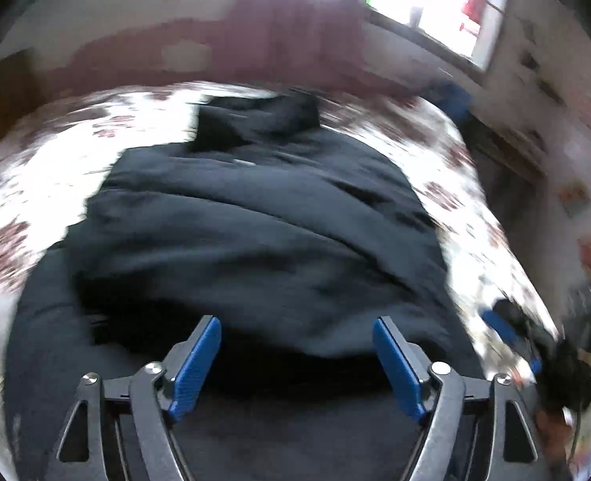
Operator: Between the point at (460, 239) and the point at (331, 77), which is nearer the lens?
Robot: The point at (460, 239)
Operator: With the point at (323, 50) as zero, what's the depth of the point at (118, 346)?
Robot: Roughly -26.4 inches
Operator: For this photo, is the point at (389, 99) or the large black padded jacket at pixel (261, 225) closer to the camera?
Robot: The large black padded jacket at pixel (261, 225)
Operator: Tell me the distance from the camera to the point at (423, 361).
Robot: Roughly 2.8 inches
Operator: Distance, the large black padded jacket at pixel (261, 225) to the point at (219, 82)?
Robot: Roughly 41.4 inches
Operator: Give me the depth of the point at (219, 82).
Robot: Roughly 34.9 inches
